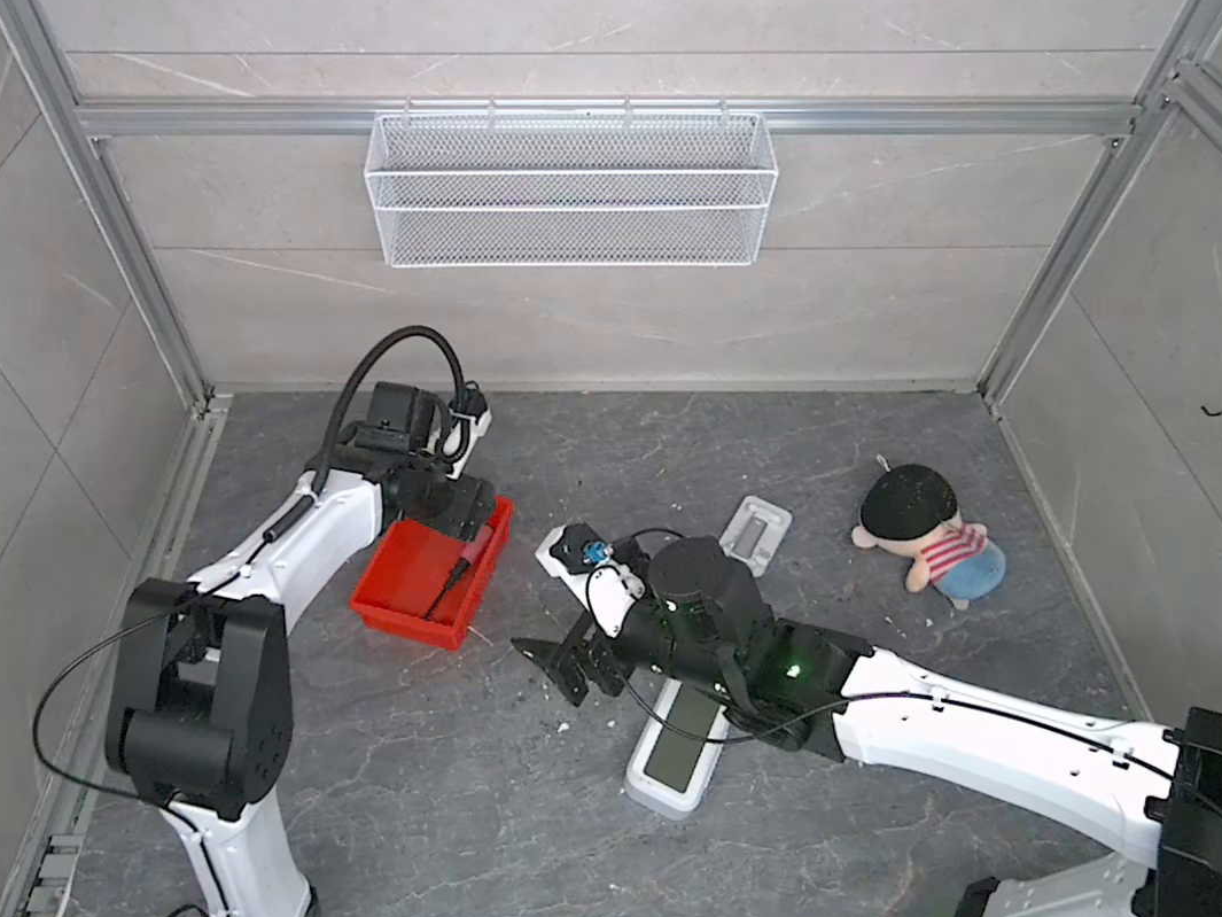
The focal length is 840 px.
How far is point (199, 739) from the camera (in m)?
0.50
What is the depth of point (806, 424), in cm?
119.5
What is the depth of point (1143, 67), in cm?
91.5
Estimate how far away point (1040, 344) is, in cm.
118.4
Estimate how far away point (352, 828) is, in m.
0.84
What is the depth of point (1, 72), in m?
0.85
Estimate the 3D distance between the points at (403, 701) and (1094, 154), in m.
1.03
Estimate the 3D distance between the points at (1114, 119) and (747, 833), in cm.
89.1
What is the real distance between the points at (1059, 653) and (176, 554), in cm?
107.8
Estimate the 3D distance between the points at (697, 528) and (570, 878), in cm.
44.9
